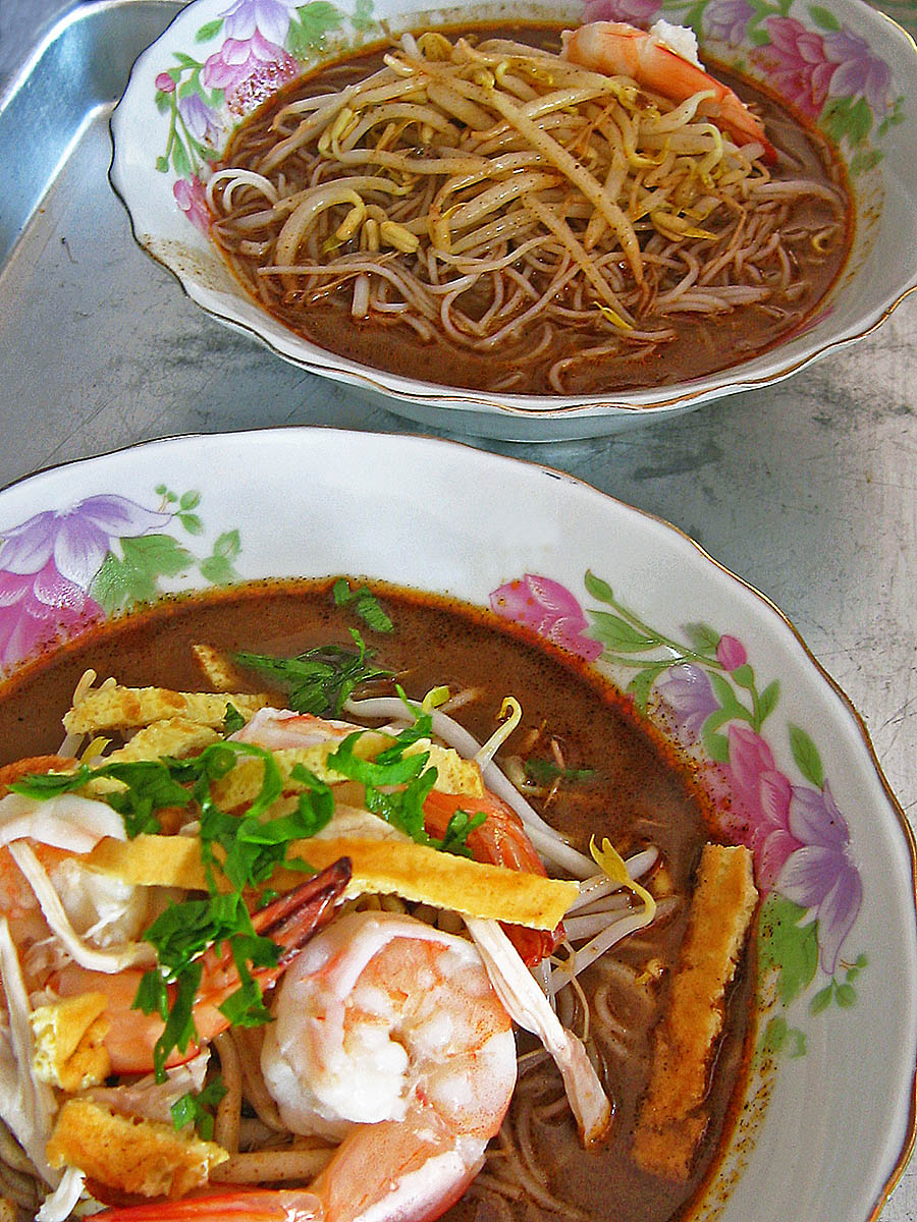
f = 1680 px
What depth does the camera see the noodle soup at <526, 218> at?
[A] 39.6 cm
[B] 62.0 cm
A
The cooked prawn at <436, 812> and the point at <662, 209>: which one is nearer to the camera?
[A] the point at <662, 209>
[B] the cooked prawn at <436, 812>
B
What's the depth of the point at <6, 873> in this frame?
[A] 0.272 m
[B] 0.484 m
A
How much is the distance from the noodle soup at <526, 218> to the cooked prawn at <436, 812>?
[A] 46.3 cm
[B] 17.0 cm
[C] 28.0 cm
B
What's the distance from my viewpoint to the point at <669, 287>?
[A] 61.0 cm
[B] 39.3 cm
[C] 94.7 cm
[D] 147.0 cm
B
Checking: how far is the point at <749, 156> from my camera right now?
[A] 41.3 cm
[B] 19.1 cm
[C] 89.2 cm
A
